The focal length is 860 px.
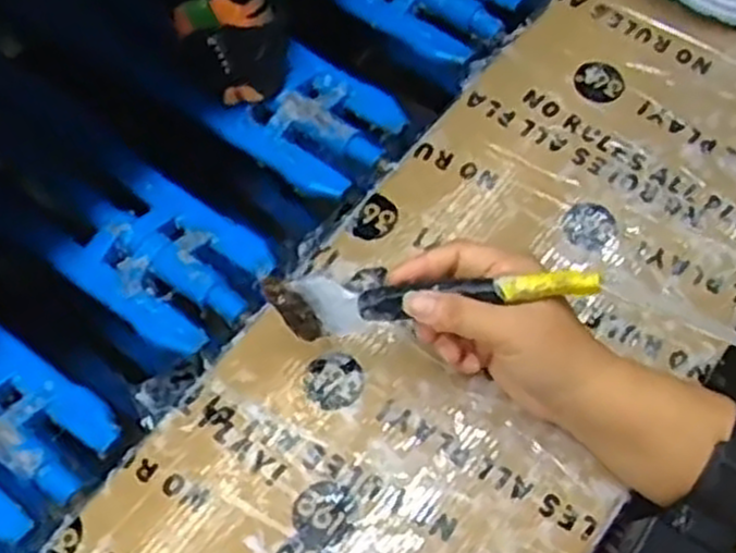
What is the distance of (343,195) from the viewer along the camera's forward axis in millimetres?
606

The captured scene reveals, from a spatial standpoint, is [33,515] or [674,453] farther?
[33,515]

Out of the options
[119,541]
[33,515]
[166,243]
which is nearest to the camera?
[119,541]

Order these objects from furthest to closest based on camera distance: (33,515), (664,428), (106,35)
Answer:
1. (106,35)
2. (33,515)
3. (664,428)

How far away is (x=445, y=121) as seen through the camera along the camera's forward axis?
568mm

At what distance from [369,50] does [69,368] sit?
19.21 inches

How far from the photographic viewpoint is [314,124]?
62.6cm

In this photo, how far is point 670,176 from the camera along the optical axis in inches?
21.39

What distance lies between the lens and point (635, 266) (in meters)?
0.515

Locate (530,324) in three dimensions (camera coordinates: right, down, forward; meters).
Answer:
(0.081, 0.024, 0.426)

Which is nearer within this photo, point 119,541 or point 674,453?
point 674,453

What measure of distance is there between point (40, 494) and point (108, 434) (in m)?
0.048

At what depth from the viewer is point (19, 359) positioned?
57.8cm

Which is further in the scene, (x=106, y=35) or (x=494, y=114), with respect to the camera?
(x=106, y=35)

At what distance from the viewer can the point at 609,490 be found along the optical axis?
45.8 centimetres

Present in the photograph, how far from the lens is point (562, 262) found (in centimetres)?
52.4

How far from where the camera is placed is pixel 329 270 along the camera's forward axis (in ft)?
1.756

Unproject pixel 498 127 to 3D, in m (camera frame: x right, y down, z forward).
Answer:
(0.087, -0.098, 0.574)

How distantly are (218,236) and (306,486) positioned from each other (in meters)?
0.194

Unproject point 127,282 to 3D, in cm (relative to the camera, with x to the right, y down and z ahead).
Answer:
(-15.1, 0.5, 59.0)

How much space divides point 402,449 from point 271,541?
8.4 centimetres

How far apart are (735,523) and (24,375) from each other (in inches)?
16.95

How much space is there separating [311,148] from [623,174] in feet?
0.723
